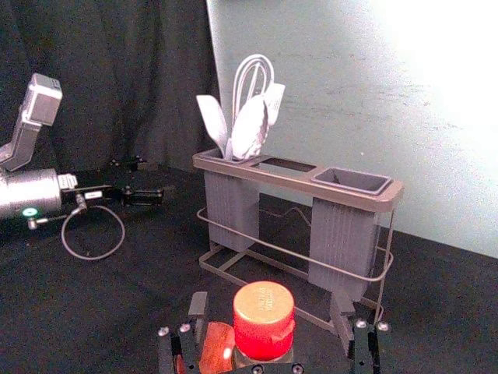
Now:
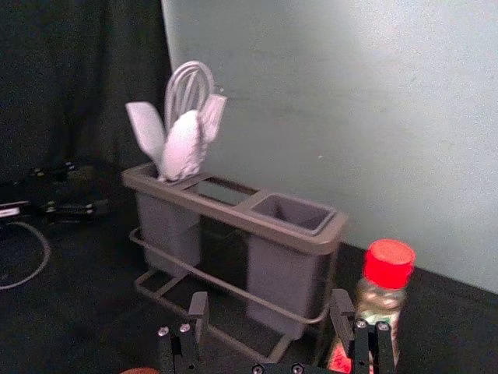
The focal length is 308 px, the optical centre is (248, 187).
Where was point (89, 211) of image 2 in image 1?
[159, 195]
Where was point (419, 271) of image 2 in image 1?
[473, 254]
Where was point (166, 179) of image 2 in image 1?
[233, 159]
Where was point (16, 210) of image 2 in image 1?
[100, 193]
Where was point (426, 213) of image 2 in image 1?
[475, 205]
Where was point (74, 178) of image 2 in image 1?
[143, 169]
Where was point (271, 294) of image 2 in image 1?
[332, 257]
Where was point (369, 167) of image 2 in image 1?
[414, 160]
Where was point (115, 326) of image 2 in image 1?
[186, 293]
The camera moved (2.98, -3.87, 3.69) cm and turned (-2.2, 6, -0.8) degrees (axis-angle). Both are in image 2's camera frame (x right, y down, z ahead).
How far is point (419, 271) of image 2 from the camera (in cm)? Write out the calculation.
In image 1: (473, 254)
Lens distortion: small
Corrected for the turn = (473, 254) rotated by (2.2, -6, 0.8) degrees = (425, 240)
Parallax in y = 240 - 271 = -31 px
Pixels from centre = 240 - 187 = 53 px
Depth = (focal length × move down - pixels from centre × move ahead) / parallax = (308 × (-3.87) - 53 × 3.69) / (-31) = (-1191.96 - 195.57) / (-31) = -1387.53 / (-31) = 44.8 cm
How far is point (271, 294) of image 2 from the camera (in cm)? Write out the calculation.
In image 1: (332, 257)
Lens distortion: small
Corrected for the turn = (332, 257) rotated by (2.2, -6, 0.8) degrees = (297, 244)
Parallax in y = 244 - 294 = -50 px
Pixels from centre = 244 - 187 = 57 px
Depth = (focal length × move down - pixels from centre × move ahead) / parallax = (308 × (-3.87) - 57 × 3.69) / (-50) = (-1191.96 - 210.33) / (-50) = -1402.29 / (-50) = 28.0 cm
